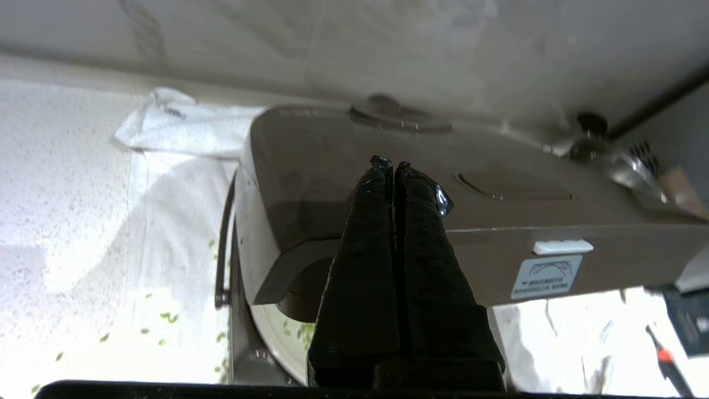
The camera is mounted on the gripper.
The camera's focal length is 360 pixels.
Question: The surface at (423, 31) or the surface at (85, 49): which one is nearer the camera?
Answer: The surface at (85, 49).

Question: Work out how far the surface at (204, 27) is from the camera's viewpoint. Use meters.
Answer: Around 0.441m.

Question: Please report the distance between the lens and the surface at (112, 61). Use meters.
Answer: Around 0.453m.

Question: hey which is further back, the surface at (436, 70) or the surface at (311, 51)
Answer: The surface at (436, 70).

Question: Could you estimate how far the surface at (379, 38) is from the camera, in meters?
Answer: Around 0.515m.

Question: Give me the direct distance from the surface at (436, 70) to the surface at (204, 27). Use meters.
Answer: Around 0.361m.

